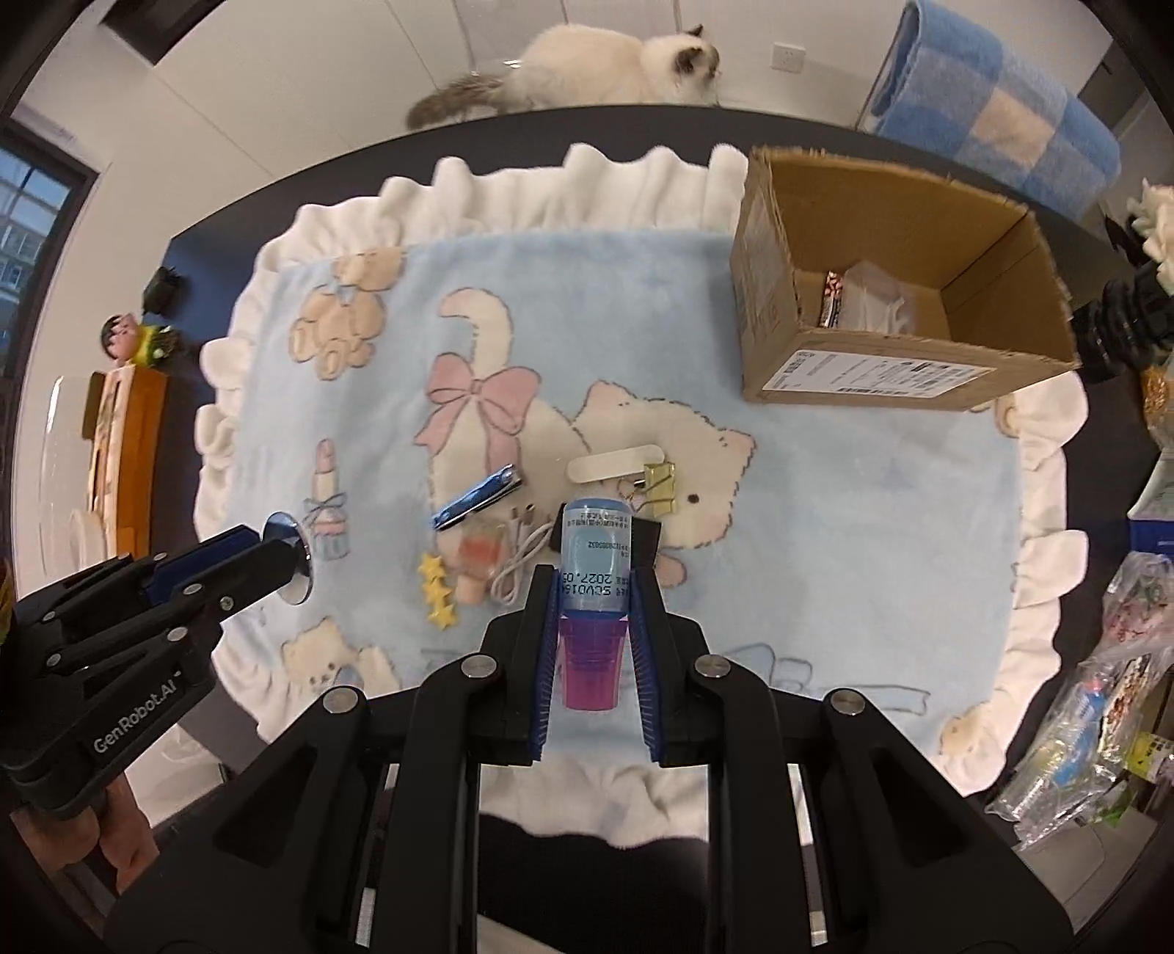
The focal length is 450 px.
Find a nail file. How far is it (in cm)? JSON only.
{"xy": [613, 464], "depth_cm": 29.6}
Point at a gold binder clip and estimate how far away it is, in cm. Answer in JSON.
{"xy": [660, 481], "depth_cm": 28.6}
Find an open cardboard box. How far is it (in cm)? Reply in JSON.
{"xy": [880, 366], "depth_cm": 18.8}
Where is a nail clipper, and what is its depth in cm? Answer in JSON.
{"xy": [478, 500], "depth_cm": 30.7}
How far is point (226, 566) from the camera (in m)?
0.115
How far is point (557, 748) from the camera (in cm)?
28.0
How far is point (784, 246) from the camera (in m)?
0.162
